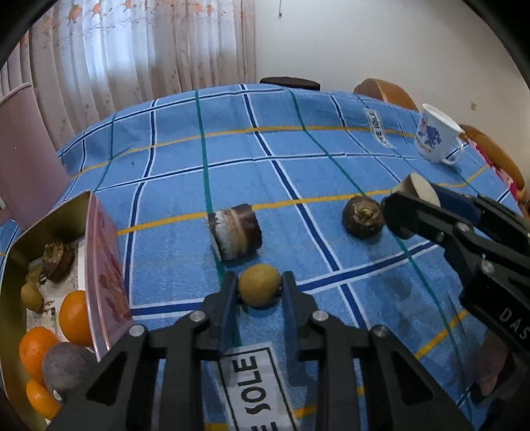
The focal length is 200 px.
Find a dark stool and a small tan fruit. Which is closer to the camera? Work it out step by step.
Dark stool: pixel (286, 81), depth ≈ 157.7 cm
Small tan fruit: pixel (258, 284), depth ≈ 10.8 cm
Compare the depths: 10.8 < 157.7
Answer: small tan fruit
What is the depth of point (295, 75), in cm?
184.5
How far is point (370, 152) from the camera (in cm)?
25.6
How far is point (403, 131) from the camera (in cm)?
30.9
